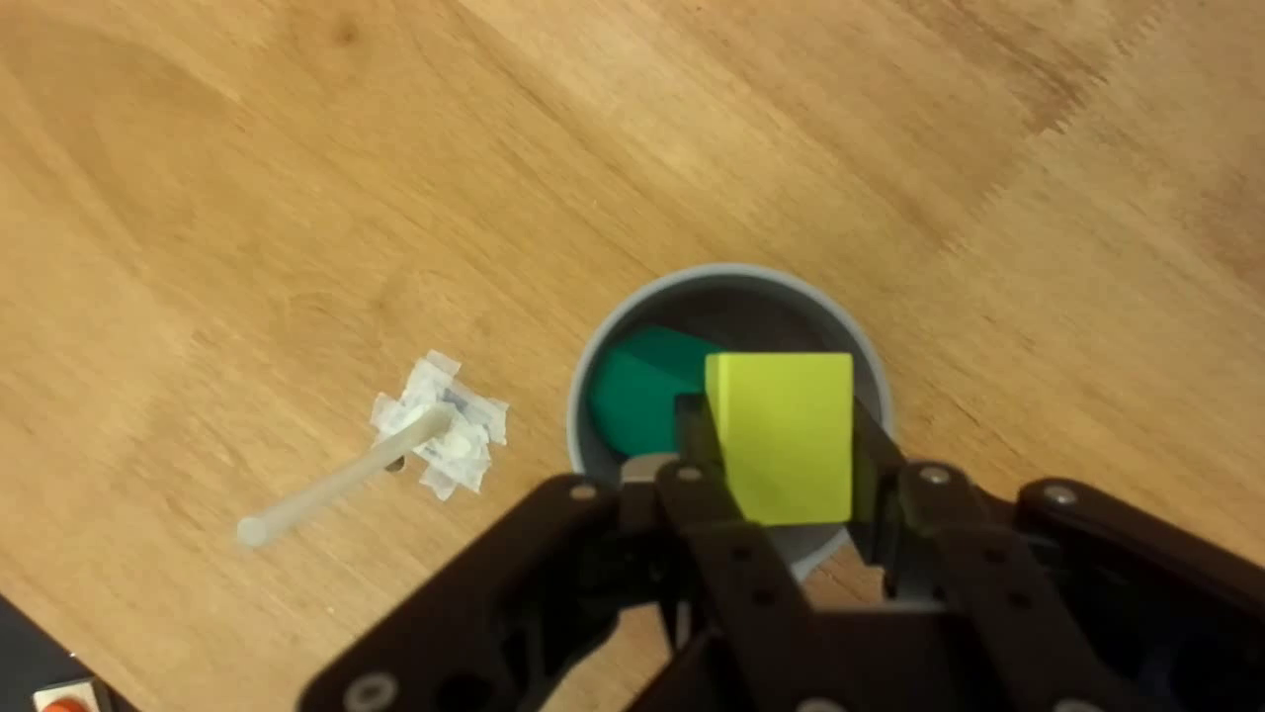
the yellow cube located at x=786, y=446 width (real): 2.8 centimetres
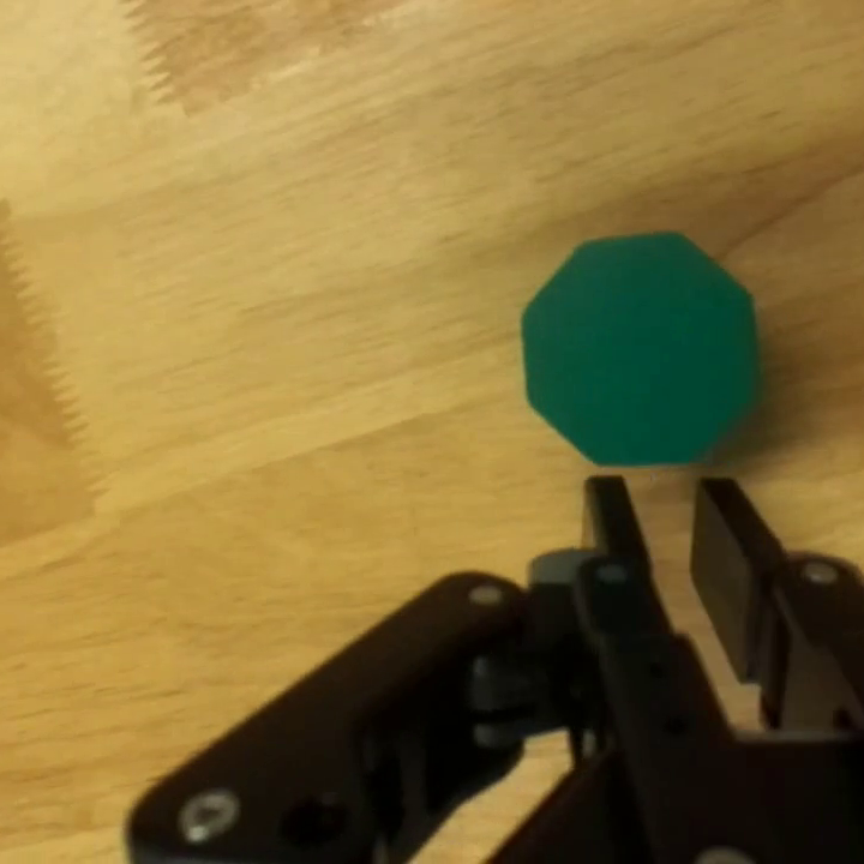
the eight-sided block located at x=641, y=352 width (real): 3.8 centimetres
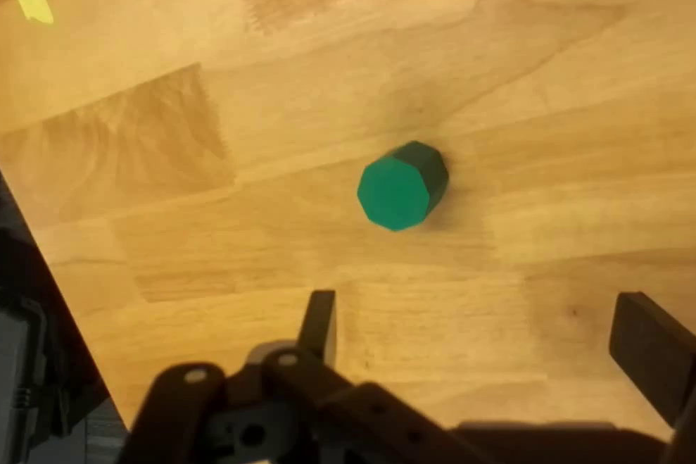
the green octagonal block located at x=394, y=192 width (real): 5.1 centimetres
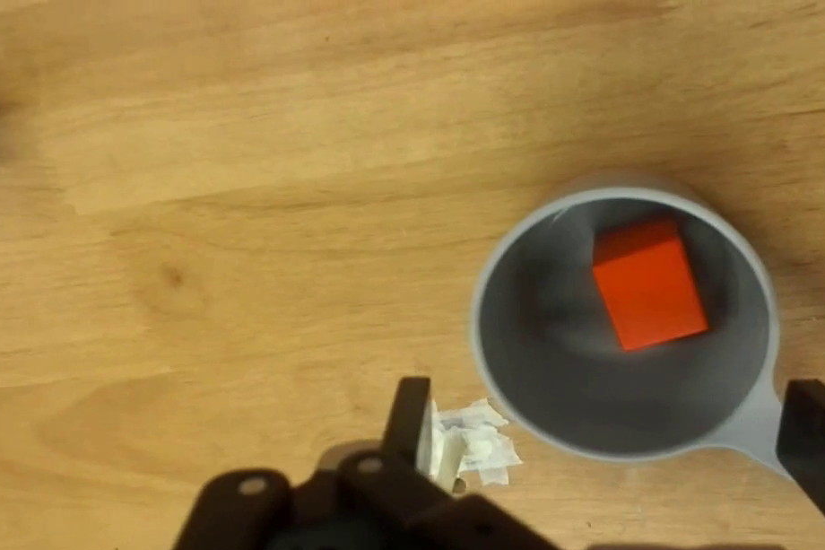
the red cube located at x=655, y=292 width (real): 2.8 centimetres
